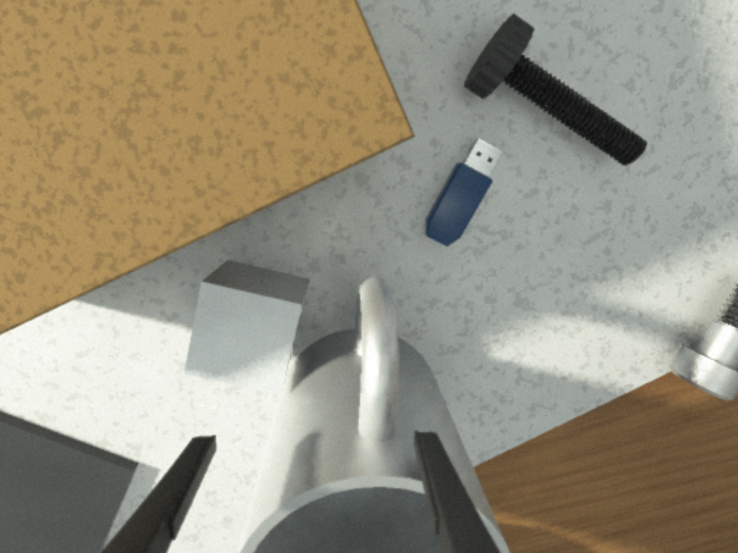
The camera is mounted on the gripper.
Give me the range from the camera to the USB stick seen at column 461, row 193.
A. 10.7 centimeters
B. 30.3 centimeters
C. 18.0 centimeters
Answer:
C
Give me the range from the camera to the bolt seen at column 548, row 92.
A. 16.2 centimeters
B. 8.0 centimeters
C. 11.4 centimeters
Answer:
A
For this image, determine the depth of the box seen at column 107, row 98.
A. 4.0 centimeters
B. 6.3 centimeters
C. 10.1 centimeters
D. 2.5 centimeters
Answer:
C
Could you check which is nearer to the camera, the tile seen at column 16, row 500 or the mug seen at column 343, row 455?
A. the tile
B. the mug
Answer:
B
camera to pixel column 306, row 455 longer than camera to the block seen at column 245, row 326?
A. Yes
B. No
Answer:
B
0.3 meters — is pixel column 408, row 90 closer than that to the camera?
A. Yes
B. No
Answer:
A
